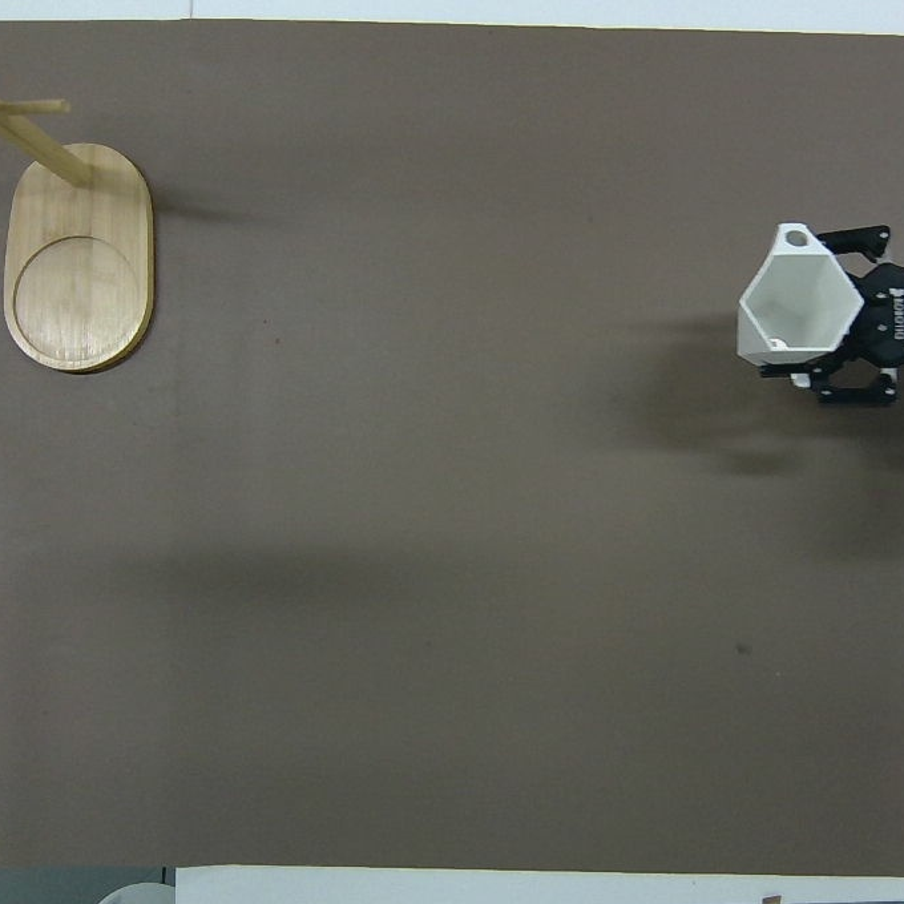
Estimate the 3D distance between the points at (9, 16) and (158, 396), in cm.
41.2
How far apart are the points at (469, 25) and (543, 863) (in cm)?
79.5
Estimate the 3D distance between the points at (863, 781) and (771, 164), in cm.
58.6
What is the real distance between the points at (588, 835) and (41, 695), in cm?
51.1
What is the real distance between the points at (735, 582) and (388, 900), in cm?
42.6
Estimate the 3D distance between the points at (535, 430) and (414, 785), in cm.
34.2
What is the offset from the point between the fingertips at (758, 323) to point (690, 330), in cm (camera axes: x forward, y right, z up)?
13.0, -4.0, 1.1
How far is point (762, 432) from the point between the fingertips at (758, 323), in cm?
14.8
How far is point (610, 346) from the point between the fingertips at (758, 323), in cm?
17.0
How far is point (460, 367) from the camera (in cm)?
85.7
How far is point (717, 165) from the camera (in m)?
0.878
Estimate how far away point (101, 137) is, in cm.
87.4
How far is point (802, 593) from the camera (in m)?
0.843
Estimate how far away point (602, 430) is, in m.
0.852
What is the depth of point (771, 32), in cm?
88.6
